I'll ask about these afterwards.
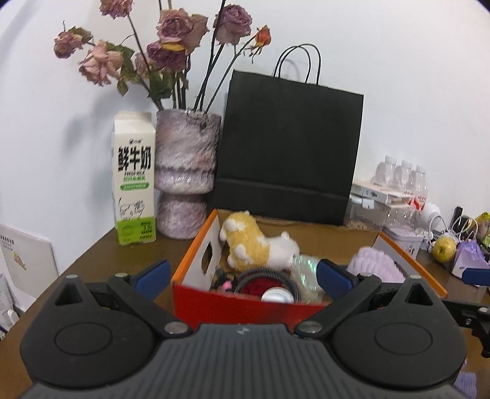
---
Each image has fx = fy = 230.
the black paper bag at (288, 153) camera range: 387 millimeters.
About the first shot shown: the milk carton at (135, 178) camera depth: 345 millimeters.
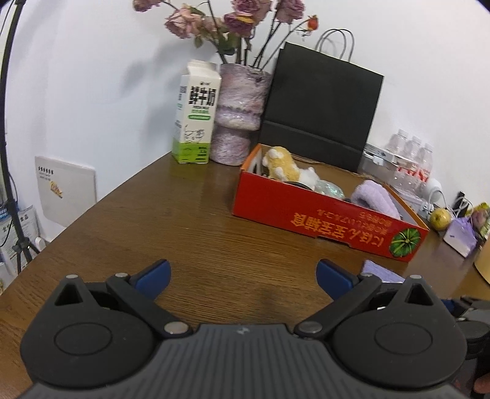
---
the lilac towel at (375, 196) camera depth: 317 millimeters.
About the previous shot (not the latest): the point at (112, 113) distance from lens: 456 millimeters.
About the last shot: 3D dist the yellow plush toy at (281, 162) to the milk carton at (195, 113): 203 millimeters.
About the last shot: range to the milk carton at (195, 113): 445 millimeters.
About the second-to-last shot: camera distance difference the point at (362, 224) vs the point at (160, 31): 201 millimeters.
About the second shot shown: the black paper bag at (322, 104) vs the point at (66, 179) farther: The point at (66, 179).
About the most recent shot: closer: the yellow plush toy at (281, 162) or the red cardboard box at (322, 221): The red cardboard box.
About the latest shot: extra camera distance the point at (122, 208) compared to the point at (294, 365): 242 millimeters.
